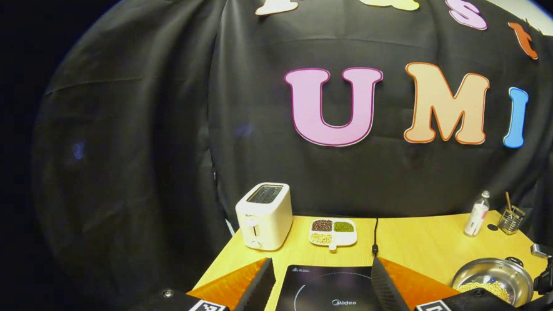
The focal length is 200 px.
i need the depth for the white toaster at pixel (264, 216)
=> 511 millimeters.
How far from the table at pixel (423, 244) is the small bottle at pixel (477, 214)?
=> 216 millimeters.
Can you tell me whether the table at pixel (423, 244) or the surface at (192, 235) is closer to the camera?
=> The table at pixel (423, 244).
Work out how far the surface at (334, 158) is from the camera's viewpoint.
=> 640 millimeters.
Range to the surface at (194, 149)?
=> 762 millimeters.
